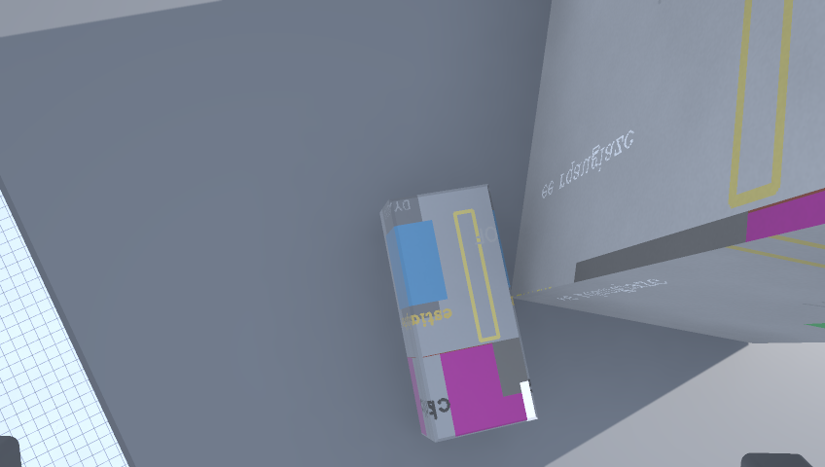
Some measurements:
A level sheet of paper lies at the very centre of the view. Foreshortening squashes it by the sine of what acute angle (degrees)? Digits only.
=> 76
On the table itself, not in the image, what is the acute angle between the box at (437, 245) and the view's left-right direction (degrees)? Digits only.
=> 79
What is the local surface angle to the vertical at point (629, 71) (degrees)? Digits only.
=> 0
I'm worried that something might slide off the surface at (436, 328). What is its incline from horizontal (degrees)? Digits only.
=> 0
